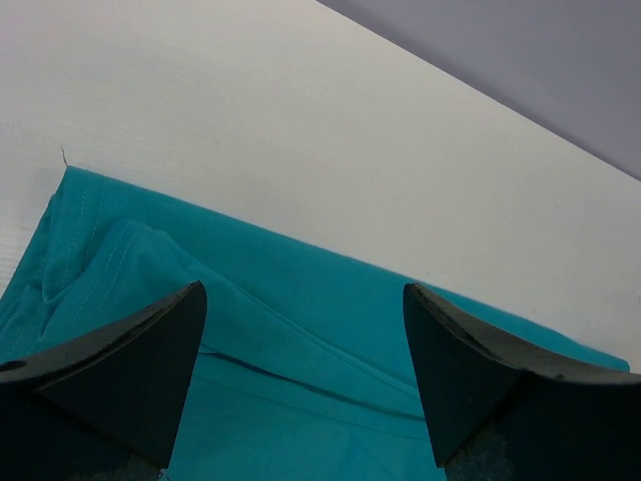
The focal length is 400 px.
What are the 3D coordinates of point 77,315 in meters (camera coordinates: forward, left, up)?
(0.192, 0.119, -0.034)

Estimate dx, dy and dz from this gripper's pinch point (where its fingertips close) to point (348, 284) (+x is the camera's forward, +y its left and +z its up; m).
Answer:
(0.148, -0.027, -0.012)

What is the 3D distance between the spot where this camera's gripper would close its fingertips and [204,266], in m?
0.116

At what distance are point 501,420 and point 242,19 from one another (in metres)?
0.308

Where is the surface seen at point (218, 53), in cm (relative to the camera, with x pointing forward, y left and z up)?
(27.6, 7.0, 13.5)

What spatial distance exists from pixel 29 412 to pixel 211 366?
188mm

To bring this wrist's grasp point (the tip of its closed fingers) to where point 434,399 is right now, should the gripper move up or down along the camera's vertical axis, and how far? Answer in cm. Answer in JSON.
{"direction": "down", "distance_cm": 2.7}

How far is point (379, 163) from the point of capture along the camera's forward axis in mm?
332

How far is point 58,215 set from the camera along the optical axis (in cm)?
20.4

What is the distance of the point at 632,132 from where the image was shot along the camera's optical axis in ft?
1.527

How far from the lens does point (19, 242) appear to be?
0.679 feet

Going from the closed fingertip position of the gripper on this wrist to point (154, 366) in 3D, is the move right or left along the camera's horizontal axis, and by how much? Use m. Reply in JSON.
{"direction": "left", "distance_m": 0.038}

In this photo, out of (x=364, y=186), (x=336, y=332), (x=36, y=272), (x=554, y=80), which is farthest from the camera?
(x=554, y=80)

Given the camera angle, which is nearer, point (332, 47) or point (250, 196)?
point (250, 196)

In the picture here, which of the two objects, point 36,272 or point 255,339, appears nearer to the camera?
point 36,272

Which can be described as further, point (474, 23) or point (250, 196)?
point (474, 23)

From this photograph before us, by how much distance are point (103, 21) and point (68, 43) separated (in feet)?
0.088

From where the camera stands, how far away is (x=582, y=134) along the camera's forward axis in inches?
18.89

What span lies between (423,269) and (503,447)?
275 mm

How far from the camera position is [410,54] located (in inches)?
14.50

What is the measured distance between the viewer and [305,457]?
0.857 ft

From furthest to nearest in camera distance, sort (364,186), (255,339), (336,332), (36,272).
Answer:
1. (364,186)
2. (336,332)
3. (255,339)
4. (36,272)

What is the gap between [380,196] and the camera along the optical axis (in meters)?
0.328

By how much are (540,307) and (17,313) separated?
17.37 inches

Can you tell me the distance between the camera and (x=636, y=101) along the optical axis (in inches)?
16.15

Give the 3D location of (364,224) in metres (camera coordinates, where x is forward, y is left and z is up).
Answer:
(0.316, -0.037, 0.016)

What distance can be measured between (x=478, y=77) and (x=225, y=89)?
0.272 meters
